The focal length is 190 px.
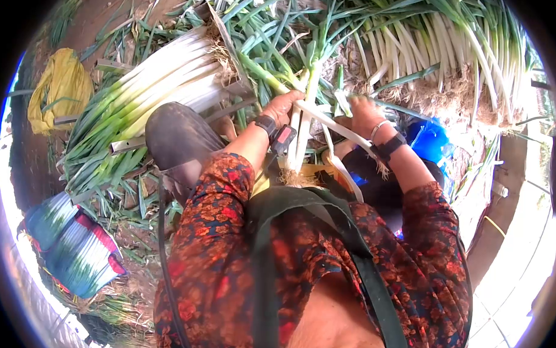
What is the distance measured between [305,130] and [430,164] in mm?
334

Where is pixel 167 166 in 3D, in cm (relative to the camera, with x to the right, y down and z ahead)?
(-21.3, -1.5, 31.4)

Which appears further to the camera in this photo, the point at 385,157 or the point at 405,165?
the point at 385,157

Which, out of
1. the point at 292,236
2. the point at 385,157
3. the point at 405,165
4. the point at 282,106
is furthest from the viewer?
the point at 282,106

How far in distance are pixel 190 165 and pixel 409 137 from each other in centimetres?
81.2

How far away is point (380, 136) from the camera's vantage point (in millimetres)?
324

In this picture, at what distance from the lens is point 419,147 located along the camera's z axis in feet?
2.03

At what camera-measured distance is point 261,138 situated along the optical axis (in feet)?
1.25

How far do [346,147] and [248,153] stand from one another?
1.415 feet

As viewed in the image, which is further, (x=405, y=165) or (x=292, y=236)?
(x=405, y=165)

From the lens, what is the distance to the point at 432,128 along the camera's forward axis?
1.828ft

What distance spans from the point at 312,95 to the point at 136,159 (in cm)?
59.5

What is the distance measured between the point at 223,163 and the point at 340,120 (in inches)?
10.99

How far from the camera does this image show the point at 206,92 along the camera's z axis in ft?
1.26

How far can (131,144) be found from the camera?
39.2 cm

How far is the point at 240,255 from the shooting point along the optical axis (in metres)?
0.18

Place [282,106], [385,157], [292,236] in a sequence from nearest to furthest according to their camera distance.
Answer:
[292,236]
[385,157]
[282,106]

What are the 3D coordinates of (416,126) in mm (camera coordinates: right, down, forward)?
(605, -210, 635)

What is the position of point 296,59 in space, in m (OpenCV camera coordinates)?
(0.070, -0.443, 0.623)

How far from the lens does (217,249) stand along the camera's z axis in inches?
7.23

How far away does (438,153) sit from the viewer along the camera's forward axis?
60.2 centimetres

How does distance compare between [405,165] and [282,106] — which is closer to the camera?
[405,165]

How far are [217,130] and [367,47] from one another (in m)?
0.70
